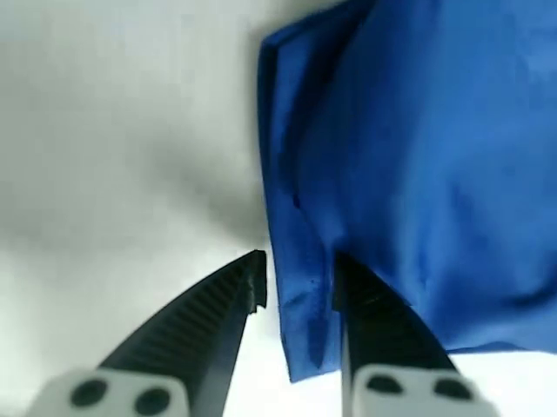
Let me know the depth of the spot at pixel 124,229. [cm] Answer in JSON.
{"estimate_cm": 12.4}
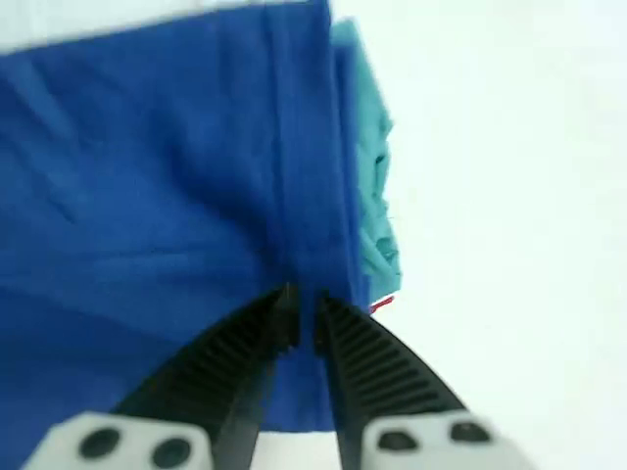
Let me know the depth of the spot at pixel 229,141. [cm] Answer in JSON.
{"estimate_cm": 16.6}
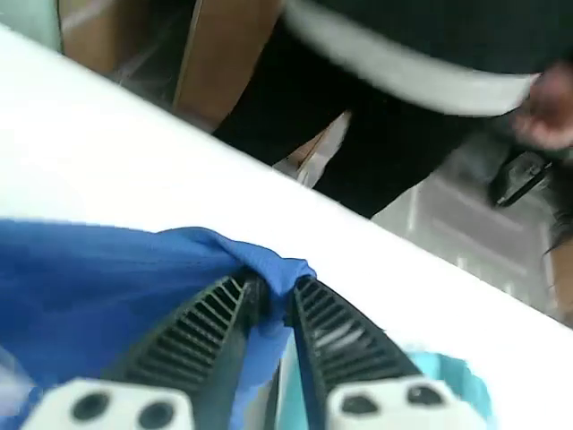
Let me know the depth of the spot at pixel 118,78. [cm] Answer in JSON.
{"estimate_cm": 149.4}
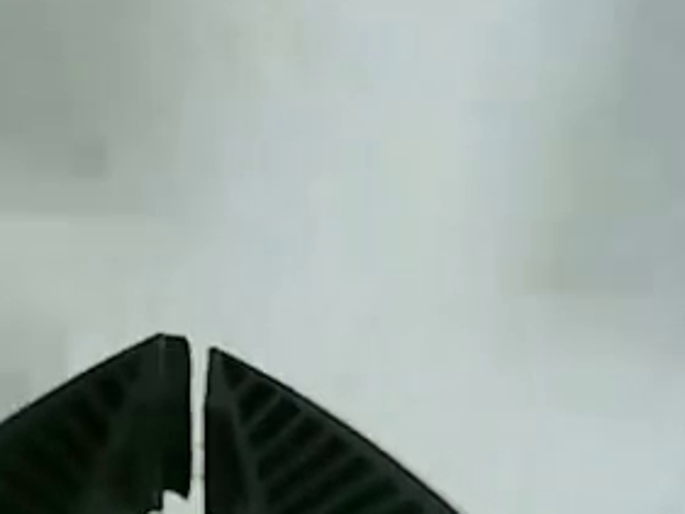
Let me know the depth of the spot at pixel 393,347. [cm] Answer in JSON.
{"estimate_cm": 15.5}
